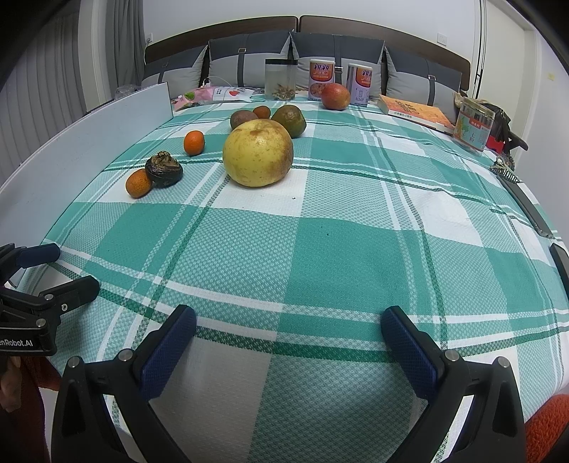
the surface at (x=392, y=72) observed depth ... 91.4 centimeters.
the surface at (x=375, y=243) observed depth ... 14.5 centimeters.
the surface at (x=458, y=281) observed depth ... 12.1 centimeters.
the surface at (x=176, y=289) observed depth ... 11.8 centimeters.
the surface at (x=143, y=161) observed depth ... 24.9 centimeters.
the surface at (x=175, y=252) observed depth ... 13.7 centimeters.
